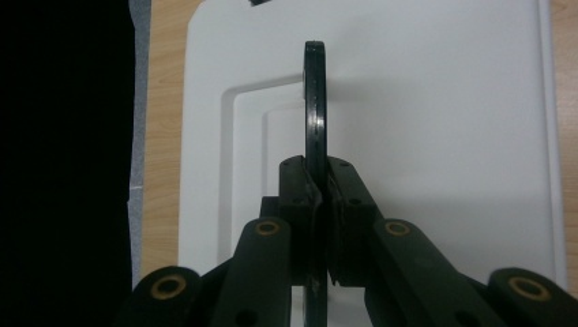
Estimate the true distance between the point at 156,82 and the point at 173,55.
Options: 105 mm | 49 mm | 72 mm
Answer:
49 mm
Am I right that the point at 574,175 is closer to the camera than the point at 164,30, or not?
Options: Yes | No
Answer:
Yes
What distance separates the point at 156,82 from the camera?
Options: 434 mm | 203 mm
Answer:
434 mm
